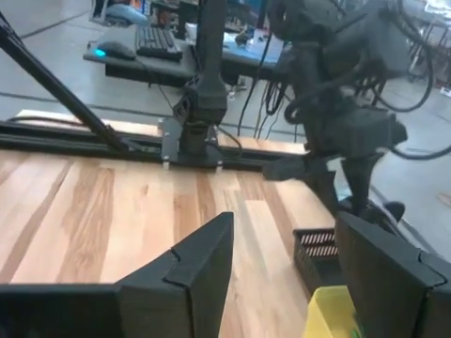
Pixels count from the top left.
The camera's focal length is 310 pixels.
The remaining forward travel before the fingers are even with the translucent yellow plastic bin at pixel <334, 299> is 19 cm.
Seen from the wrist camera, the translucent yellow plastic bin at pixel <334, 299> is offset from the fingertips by 8 cm to the right.
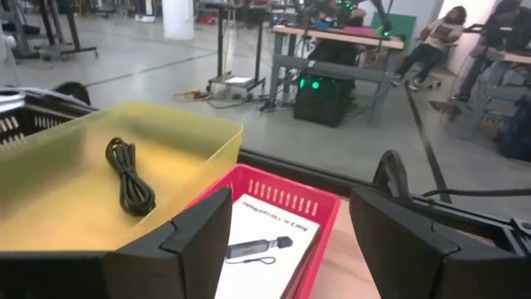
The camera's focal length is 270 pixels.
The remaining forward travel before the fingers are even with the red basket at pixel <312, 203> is 13 cm.
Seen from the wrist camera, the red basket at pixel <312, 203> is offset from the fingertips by 3 cm to the right.
